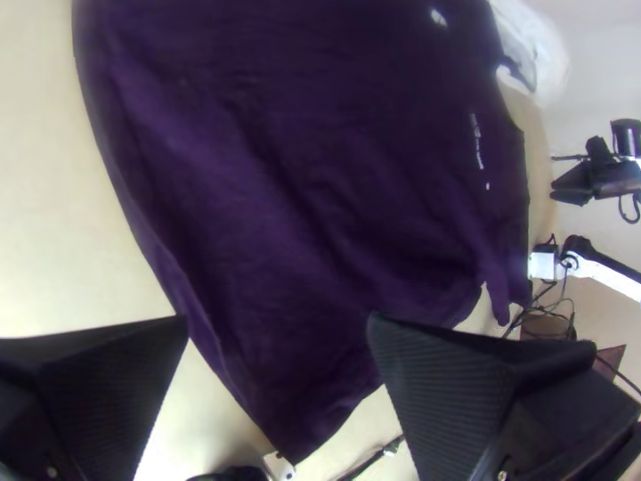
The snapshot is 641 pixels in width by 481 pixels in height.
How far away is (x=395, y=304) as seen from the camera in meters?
0.299

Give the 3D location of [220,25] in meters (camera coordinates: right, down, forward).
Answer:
(-0.075, -0.178, 0.198)

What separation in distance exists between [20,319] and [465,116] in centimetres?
54.2

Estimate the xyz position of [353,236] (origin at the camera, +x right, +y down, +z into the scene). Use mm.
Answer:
(30, -4, 275)

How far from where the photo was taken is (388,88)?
30.3 cm

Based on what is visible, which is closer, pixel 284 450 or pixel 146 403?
pixel 146 403

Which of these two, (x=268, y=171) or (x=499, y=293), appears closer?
(x=268, y=171)

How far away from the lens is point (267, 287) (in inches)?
9.32

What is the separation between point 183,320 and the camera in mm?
97

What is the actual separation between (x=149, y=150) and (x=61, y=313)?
0.452 ft

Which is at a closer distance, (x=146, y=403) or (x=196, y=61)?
(x=146, y=403)

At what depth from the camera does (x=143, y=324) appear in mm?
73

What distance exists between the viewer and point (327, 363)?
26.6 cm

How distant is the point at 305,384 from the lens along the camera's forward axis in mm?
258

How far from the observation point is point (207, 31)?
0.193 metres

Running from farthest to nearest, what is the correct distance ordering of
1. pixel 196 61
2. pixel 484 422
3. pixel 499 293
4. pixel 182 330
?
pixel 499 293, pixel 196 61, pixel 182 330, pixel 484 422

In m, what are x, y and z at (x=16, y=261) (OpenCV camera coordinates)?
(-0.217, 0.014, 0.139)

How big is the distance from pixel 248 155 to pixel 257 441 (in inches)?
10.08

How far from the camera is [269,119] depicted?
0.766 feet

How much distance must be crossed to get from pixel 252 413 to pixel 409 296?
0.189 meters

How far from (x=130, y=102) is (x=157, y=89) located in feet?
0.072

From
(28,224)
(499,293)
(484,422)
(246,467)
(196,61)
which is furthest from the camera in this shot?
(499,293)

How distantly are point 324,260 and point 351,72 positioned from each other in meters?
0.186
